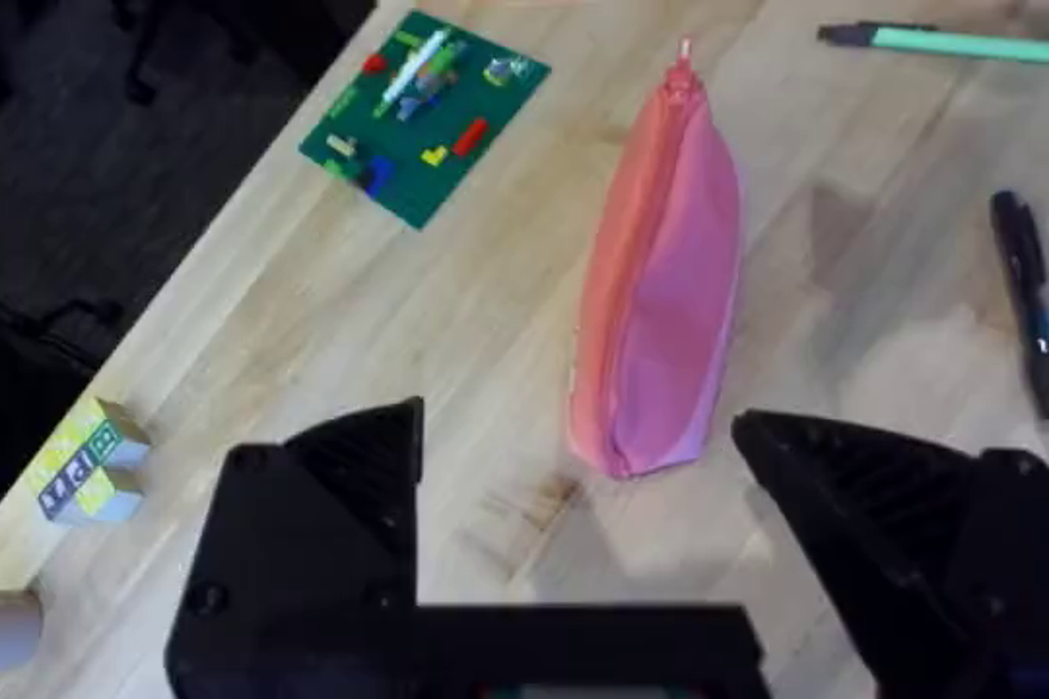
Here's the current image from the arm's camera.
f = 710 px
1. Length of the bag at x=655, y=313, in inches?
9.2 inches.
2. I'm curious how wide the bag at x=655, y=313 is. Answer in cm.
8.3 centimeters.
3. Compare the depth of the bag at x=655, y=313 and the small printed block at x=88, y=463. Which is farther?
The small printed block.
